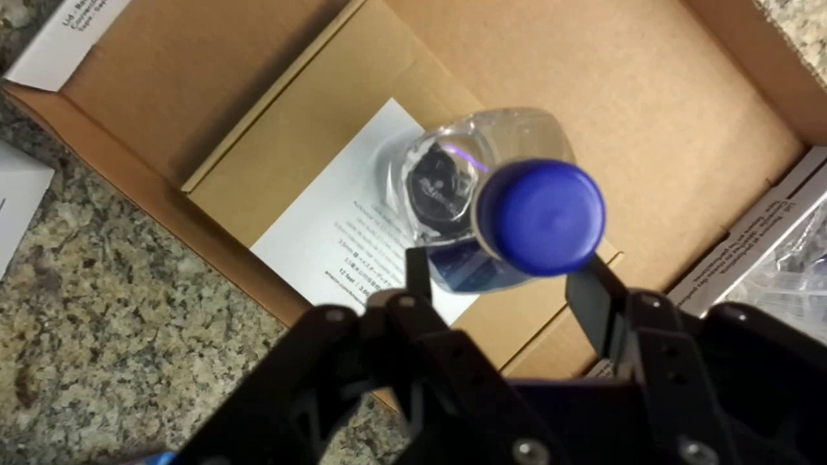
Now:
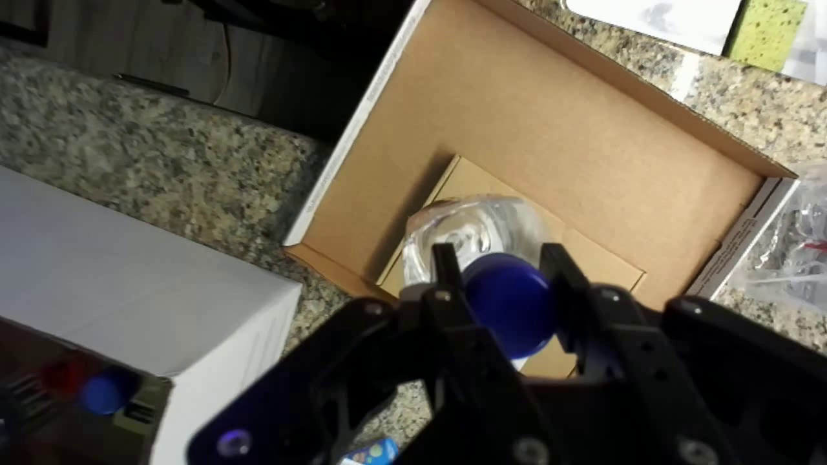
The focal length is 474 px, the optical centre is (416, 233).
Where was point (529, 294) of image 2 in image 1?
moved
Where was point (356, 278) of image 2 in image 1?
[153, 178]
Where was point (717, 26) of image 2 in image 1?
out of view
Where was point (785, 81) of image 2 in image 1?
out of view
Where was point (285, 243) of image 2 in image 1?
[12, 75]
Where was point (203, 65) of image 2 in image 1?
out of view
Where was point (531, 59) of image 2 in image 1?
out of view
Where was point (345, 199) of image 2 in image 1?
[156, 33]
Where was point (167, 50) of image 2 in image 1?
out of view
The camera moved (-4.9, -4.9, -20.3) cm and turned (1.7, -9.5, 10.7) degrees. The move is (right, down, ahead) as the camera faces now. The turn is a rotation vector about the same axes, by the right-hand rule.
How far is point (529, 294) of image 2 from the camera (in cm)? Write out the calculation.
Match in image 1: it moved, so can't triangulate
Depth by eye: about 14.9 cm
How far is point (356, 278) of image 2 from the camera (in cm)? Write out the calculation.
Match in image 1: (153, 178)
Lens distortion: small
With the camera's turn undone = (153, 178) rotated by (-1.7, 9.5, -10.7) degrees = (244, 235)
Shift in x = 244 - 356 = -112 px
Pixels from centre = 244 - 416 = -172 px
Depth = (focal length * move right - pixels from centre * move ahead) / shift = (474 * (-4.9) - (-172) * (-20.3)) / (-112) = (-2322.6 - 3491.6) / (-112) = -5814.2 / (-112) = 51.9 cm
